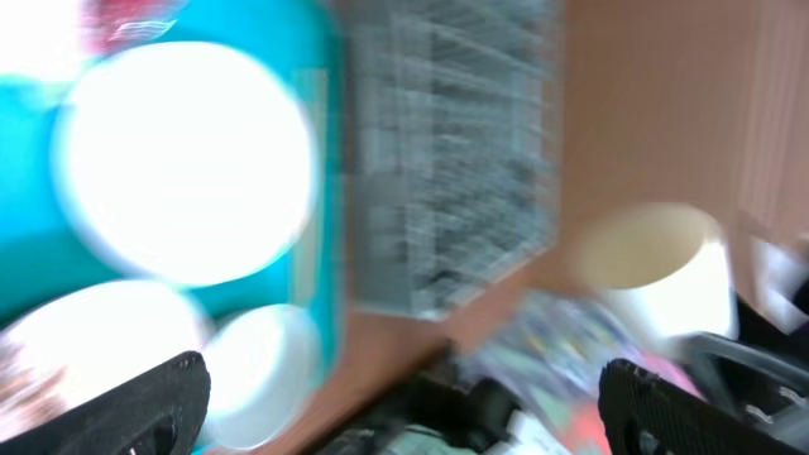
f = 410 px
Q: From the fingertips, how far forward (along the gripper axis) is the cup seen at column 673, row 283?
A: roughly 18.7 cm
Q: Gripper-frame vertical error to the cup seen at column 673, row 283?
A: 10.0 cm down
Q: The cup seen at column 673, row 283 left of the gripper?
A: no
